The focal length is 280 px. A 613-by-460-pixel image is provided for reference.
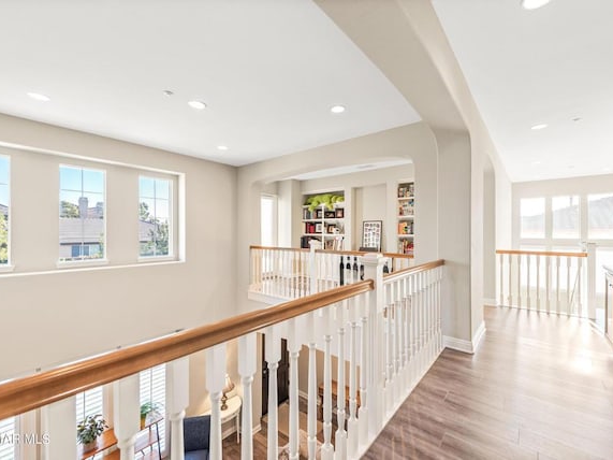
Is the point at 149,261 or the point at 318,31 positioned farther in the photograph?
the point at 149,261

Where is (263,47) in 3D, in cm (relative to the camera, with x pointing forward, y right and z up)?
(209, -31, 133)

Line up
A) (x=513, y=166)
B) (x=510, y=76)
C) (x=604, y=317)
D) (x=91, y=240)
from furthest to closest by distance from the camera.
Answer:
(x=513, y=166) → (x=91, y=240) → (x=604, y=317) → (x=510, y=76)

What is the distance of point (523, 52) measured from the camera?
2.07m

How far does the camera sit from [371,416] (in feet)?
5.78

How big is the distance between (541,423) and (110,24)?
150 inches

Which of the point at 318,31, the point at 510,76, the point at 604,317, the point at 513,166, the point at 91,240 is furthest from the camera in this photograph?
the point at 513,166

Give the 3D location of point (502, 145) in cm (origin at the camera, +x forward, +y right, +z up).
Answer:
(423, 302, 129)

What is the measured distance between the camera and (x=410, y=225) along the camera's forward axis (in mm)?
5792

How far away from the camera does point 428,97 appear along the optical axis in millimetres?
2166

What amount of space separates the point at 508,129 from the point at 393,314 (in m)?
3.07

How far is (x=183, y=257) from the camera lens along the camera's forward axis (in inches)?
195

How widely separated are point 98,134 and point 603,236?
9648 millimetres

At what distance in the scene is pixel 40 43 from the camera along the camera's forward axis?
2080mm

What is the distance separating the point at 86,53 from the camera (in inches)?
86.1

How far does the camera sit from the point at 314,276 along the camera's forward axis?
4.29 m

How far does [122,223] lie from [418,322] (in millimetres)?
4269

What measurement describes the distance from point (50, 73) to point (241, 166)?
10.9 ft

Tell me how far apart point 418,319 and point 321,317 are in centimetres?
146

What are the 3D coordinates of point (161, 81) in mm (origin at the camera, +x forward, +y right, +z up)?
(2579, -1285, 1325)

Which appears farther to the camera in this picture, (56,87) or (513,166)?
(513,166)

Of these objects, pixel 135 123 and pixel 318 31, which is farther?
pixel 135 123

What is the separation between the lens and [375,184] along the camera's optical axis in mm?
6130
